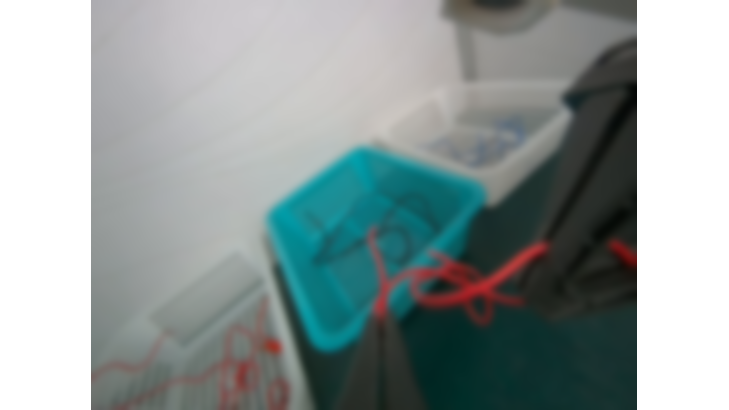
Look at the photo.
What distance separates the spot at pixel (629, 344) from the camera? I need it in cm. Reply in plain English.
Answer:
About 20.6 centimeters.
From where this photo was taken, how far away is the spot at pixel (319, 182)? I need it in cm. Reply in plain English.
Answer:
I'd say 51.7 centimeters.
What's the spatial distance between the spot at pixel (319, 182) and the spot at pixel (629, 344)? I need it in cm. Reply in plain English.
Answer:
Roughly 49.8 centimeters in a straight line.
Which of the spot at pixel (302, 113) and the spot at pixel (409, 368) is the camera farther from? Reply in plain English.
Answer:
It's the spot at pixel (302, 113).
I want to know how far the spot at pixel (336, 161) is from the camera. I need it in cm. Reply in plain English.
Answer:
53.2 centimeters or so.
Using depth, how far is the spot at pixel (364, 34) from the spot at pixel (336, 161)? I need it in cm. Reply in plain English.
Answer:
They're about 26.2 centimeters apart.
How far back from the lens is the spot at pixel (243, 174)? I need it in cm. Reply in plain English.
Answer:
Maybe 46.4 centimeters.
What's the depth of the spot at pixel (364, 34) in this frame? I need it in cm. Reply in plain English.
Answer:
It's 48.9 centimeters away.
